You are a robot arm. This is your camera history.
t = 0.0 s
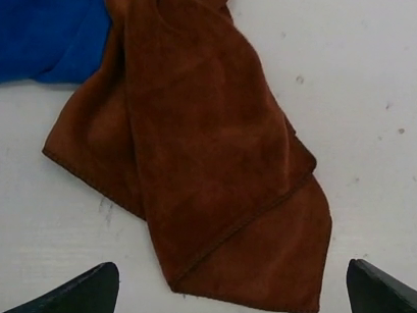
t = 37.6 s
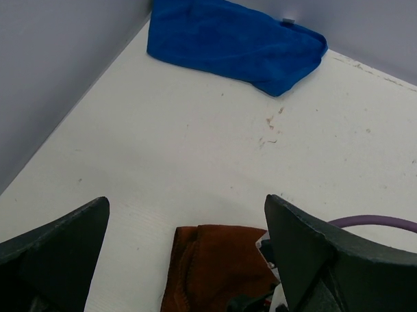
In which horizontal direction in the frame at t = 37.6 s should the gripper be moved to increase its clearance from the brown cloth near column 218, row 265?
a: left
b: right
a
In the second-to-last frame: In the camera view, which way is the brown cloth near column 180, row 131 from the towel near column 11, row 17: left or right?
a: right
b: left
a
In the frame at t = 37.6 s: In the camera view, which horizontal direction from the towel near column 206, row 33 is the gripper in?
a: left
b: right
a
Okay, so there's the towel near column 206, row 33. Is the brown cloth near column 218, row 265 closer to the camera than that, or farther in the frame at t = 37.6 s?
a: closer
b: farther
a
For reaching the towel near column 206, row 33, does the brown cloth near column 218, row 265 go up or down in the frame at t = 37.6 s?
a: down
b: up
b
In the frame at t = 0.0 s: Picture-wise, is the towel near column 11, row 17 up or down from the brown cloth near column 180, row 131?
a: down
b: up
b
